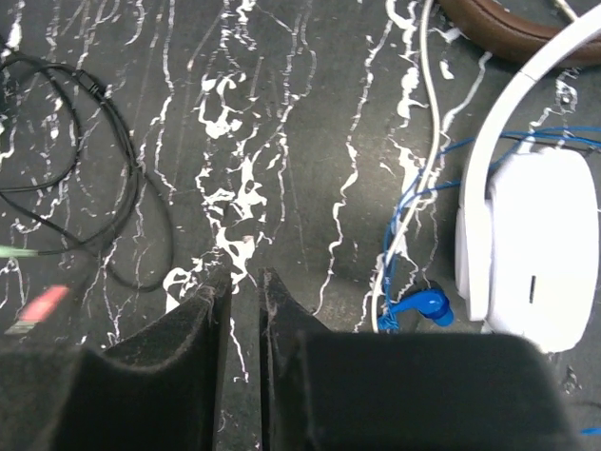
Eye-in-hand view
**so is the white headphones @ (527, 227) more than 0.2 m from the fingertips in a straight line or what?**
Nope

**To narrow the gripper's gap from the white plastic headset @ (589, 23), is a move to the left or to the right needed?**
Right

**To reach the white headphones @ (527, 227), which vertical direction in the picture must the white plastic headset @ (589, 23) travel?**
Down

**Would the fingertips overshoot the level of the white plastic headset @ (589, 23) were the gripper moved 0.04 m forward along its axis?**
Nope

